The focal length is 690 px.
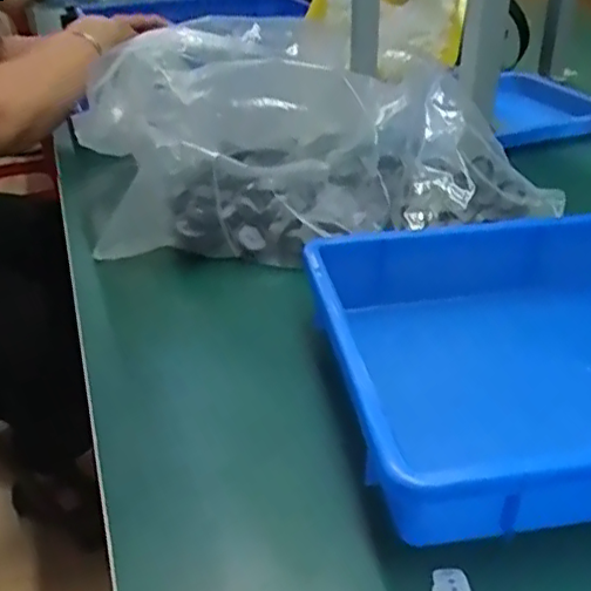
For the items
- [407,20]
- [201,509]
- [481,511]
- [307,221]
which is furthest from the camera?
[407,20]

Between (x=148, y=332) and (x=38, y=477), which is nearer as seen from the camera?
(x=148, y=332)

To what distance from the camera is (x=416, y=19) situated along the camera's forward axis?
121.9 centimetres

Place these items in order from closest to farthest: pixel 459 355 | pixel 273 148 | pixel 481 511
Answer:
pixel 481 511 < pixel 459 355 < pixel 273 148

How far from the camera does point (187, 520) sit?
669mm

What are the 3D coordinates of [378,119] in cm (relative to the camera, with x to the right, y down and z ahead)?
(7.2, -15.4, 60.1)

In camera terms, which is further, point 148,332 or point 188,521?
point 188,521

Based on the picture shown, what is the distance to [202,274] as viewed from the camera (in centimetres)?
59.4

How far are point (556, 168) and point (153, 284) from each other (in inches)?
22.37

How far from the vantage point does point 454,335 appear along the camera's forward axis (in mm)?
540

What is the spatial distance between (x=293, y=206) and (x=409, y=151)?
115 mm

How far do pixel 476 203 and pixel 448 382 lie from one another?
8.19 inches

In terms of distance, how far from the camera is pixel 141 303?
605mm

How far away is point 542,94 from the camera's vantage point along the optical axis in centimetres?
109.2

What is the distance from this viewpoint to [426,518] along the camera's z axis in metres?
0.339

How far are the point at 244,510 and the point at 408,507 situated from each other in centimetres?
35.1

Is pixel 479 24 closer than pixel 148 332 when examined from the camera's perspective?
No

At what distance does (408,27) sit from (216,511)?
3.002 feet

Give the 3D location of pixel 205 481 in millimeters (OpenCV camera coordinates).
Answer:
(-86, 178, 665)

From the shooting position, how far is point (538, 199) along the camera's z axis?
25.81 inches

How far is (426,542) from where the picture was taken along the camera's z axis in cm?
35.3

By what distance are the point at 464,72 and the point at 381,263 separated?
1.025 feet

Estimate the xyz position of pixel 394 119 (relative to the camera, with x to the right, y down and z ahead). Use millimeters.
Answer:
(87, -156, 608)
